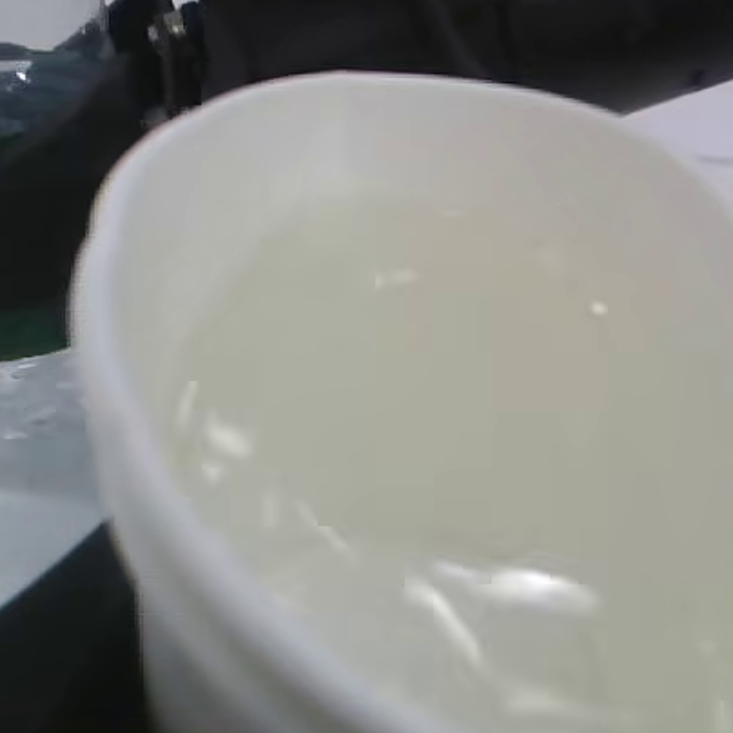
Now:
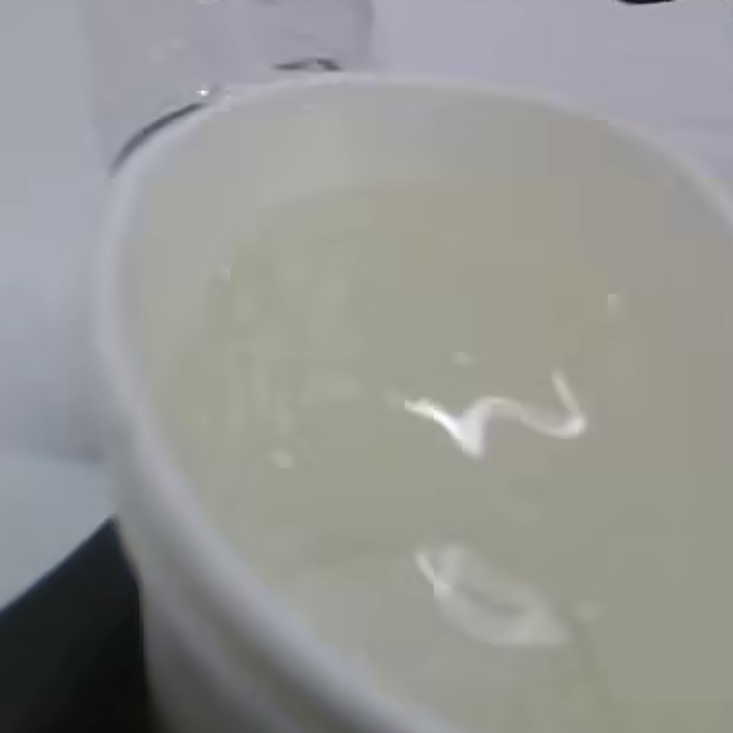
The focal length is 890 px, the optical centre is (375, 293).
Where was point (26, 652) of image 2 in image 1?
on the gripper
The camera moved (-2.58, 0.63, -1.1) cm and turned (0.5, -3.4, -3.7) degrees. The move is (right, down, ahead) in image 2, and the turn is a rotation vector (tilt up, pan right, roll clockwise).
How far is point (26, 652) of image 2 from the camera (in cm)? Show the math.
Same point in image 1: it moves with the camera, so can't triangulate
Depth by eye ≈ 7.3 cm
